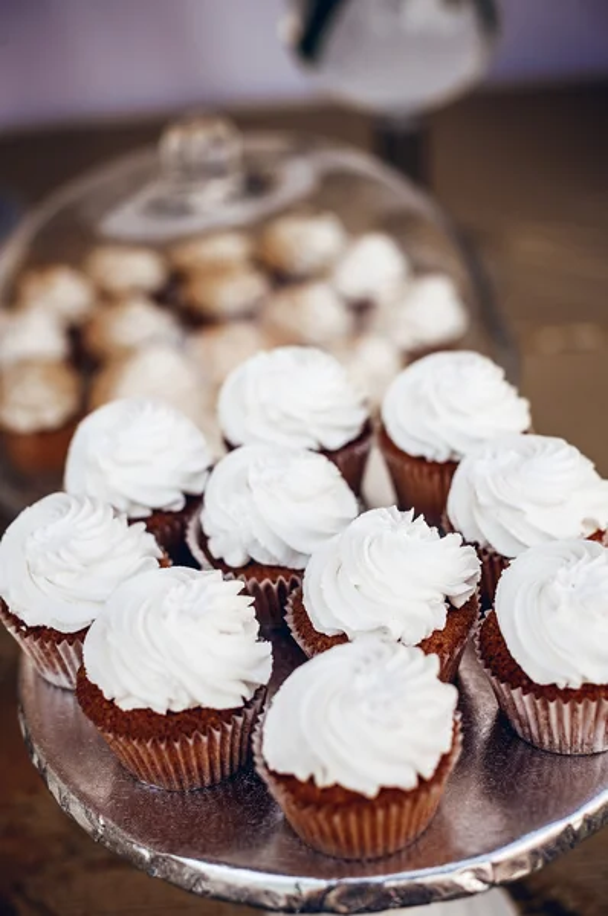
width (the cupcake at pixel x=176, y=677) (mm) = 69
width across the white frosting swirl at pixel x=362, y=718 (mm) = 67
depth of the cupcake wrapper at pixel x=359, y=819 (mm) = 608
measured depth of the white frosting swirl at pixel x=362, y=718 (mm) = 606
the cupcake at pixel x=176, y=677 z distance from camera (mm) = 648
